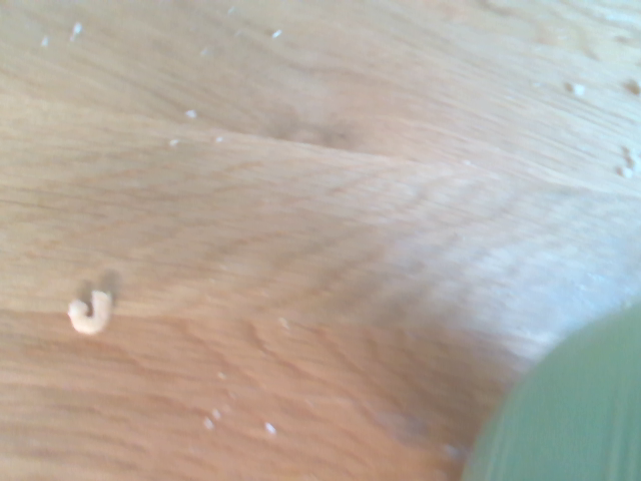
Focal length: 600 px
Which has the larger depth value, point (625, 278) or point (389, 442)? point (625, 278)
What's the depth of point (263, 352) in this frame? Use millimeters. 155
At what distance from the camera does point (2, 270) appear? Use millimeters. 135
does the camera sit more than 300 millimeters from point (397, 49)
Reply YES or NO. NO
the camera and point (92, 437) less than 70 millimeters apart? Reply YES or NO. NO
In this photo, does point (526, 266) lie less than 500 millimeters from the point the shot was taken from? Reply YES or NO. YES
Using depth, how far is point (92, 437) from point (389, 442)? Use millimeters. 75
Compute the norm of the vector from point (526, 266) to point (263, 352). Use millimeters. 90
